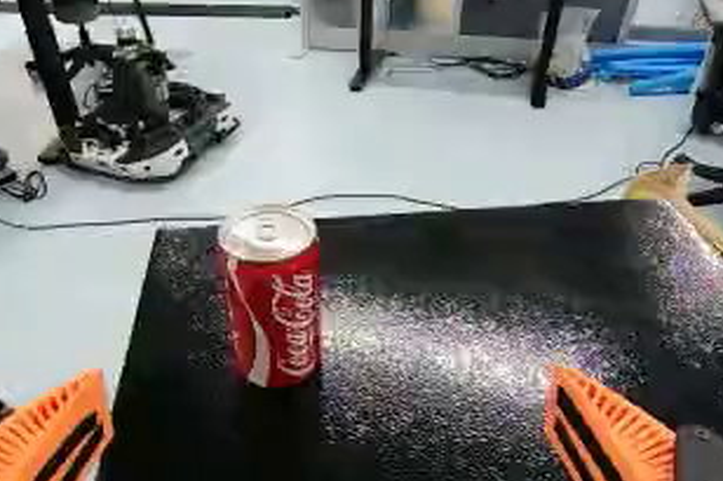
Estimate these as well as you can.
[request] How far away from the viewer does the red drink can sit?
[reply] 314 mm
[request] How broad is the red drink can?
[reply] 54 mm
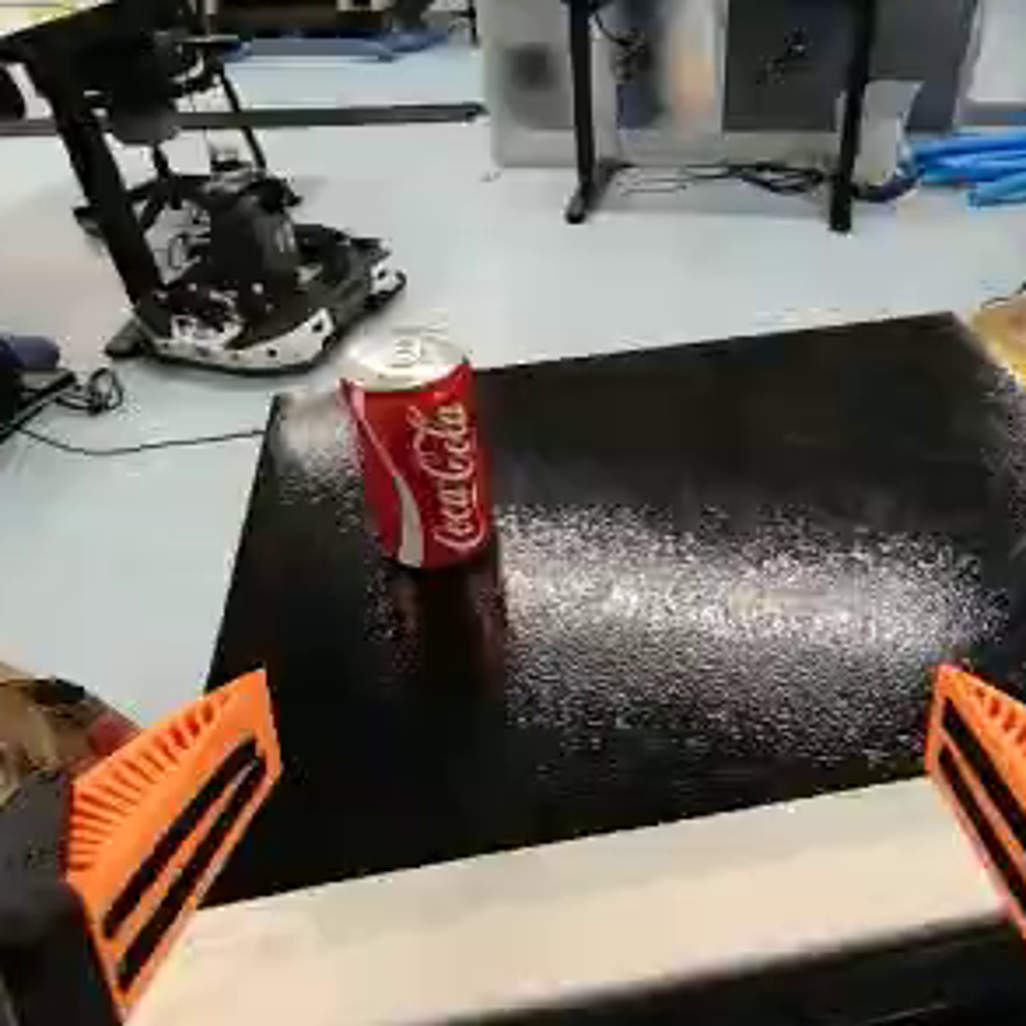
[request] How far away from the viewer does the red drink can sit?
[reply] 368 mm
